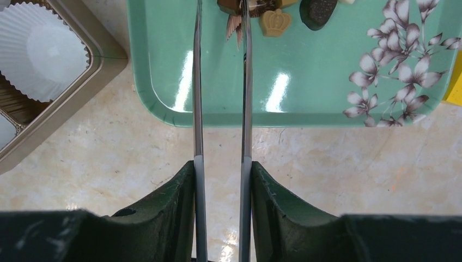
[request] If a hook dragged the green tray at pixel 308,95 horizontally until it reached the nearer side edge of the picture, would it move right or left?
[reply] Right.
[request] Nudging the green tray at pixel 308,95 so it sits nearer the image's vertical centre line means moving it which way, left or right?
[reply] Left.
